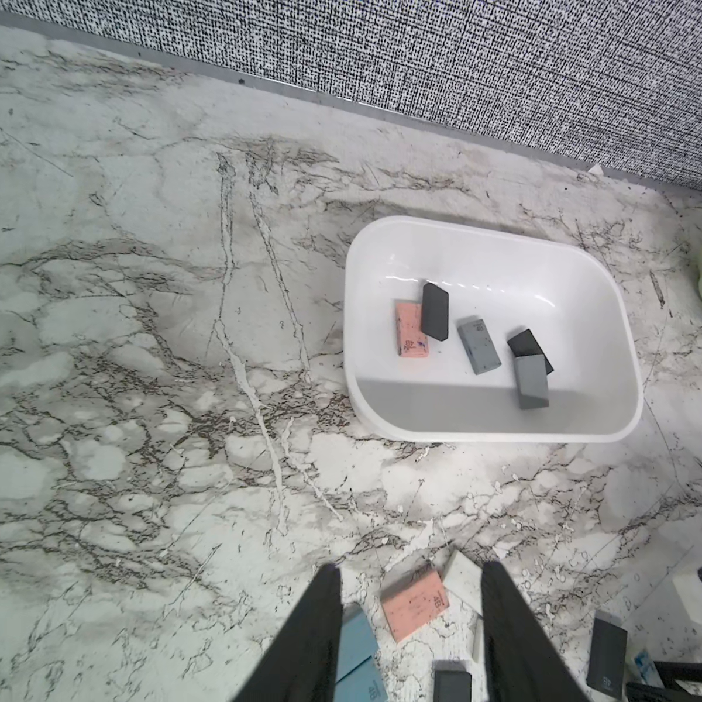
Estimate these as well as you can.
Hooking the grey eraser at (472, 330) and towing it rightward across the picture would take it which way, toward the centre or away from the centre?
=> away from the centre
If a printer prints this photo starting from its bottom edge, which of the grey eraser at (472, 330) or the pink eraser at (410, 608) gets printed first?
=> the pink eraser
